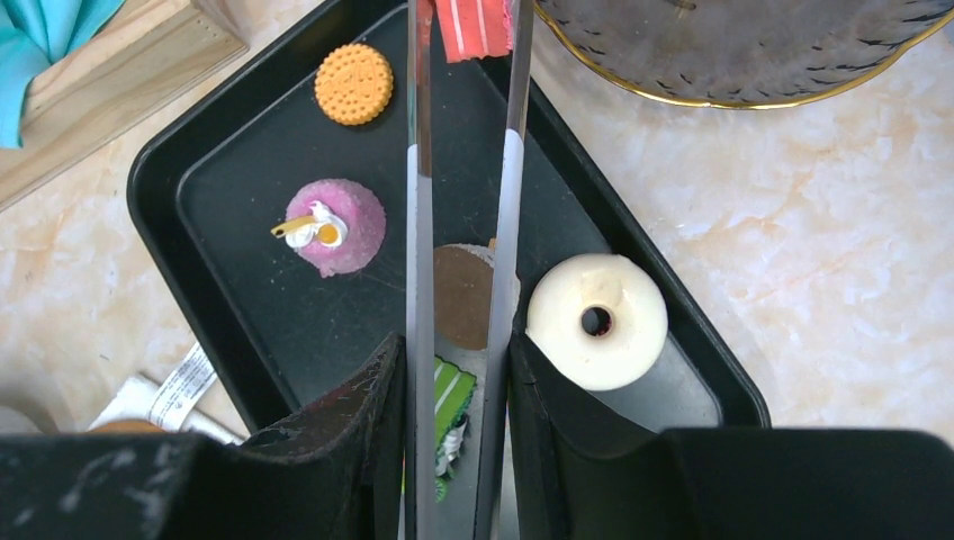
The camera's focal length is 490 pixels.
Query: If the wrist rolled 180 degrees so the camera is upside down, would the orange biscuit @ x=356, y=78 show up to the left or right of the white doughnut?
Result: right
Query: If a vertical crop line were drawn between the white doughnut and the orange biscuit, which side, right or left, should you keep to retain the white doughnut?
Result: right
